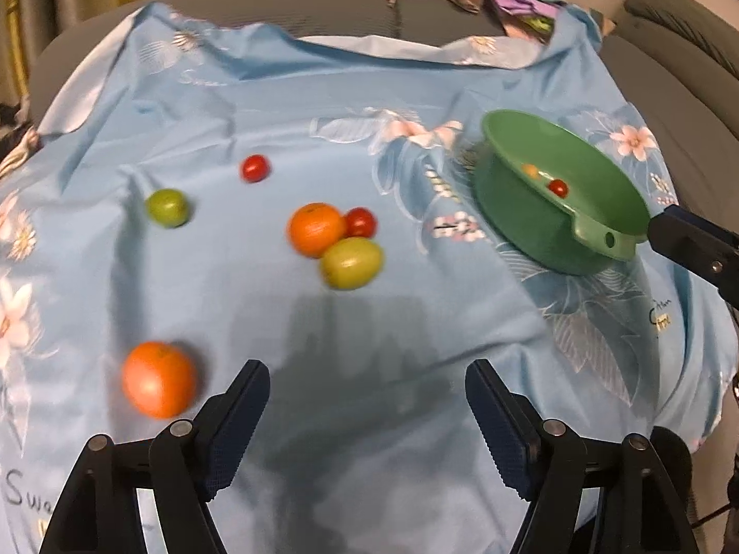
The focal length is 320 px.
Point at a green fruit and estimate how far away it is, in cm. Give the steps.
Pixel: (350, 264)
Edges: (323, 277), (380, 248)
Span in the image = √((380 - 323)² + (277 - 248)²) = 64 px
Actual span ≈ 4.3 cm
Depth = focal length × actual span / span in the image = 320 × 4.3 / 64 = 21.5 cm
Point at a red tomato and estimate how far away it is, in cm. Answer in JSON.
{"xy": [361, 224], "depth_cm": 23.9}
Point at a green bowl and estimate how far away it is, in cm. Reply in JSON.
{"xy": [592, 229], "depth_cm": 18.8}
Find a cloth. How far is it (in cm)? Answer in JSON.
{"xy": [367, 486], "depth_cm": 14.6}
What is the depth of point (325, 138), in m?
0.307
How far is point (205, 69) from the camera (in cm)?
40.5
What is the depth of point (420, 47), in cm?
47.8
